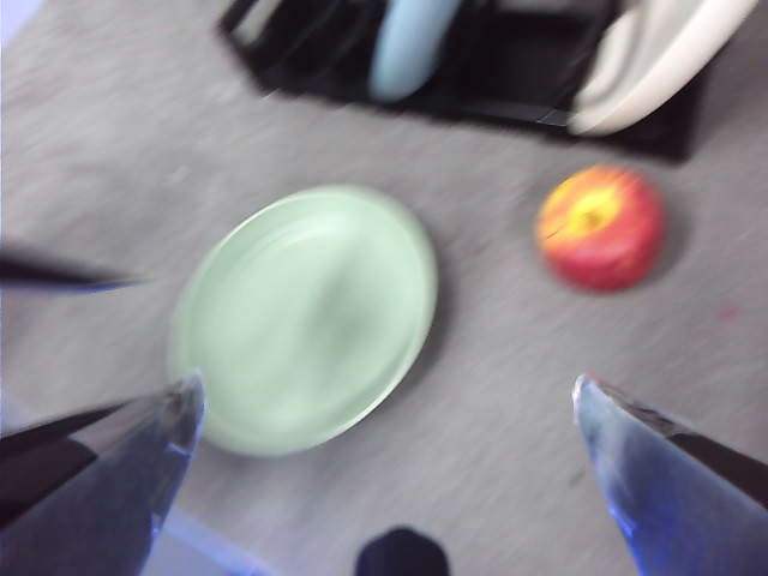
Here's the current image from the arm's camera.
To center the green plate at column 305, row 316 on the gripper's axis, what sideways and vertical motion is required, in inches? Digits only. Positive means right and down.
-2.7, 4.0
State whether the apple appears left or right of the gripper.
right
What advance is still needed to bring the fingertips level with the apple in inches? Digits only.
7.3
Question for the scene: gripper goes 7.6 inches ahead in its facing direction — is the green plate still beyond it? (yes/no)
yes
